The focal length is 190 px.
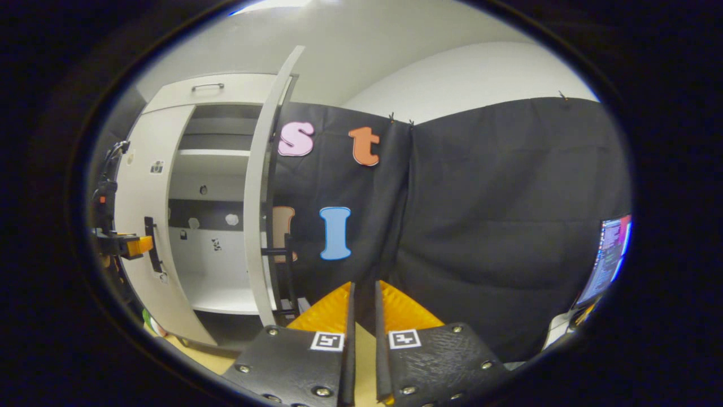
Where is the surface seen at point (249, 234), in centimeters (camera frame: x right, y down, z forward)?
(-10.5, 2.8, 14.3)

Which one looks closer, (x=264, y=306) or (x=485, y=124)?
(x=264, y=306)

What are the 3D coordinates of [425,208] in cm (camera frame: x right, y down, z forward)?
(37.7, 0.2, 104.2)

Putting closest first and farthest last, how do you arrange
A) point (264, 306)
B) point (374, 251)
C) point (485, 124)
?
point (264, 306)
point (485, 124)
point (374, 251)

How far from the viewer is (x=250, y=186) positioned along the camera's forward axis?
14.5 centimetres

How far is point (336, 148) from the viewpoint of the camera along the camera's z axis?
1014 millimetres

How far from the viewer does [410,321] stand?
3.26 inches

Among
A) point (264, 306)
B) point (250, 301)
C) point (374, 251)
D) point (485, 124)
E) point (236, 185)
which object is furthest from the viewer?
point (374, 251)

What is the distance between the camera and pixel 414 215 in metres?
1.09

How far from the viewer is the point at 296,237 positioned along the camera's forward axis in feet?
3.05

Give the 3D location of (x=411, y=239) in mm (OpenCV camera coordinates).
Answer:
(305, 226, 1079)

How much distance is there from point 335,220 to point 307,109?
2.675 feet

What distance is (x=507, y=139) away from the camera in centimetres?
61.7

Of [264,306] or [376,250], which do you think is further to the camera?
[376,250]

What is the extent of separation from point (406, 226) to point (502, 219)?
617mm

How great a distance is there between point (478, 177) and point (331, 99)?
2648mm

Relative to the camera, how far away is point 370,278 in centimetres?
109.4

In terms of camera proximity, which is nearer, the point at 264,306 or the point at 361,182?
the point at 264,306

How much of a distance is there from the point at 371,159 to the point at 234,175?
0.78m

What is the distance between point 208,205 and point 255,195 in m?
0.58

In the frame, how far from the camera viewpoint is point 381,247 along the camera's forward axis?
1100mm

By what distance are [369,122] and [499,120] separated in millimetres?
830

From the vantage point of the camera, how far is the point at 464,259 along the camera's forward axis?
2.535 feet
